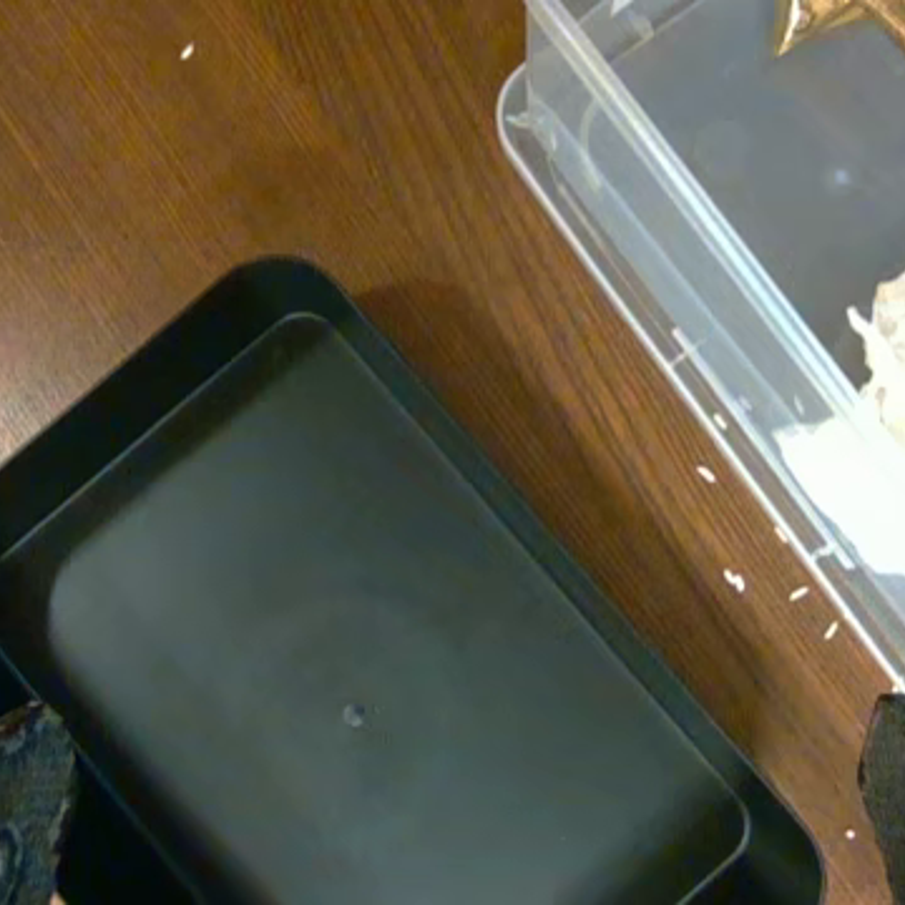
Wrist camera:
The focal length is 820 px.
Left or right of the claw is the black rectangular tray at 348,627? left
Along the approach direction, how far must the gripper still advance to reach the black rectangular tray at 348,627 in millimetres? 166
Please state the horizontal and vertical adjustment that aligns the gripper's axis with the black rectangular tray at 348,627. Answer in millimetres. 45 to the left, 112 down
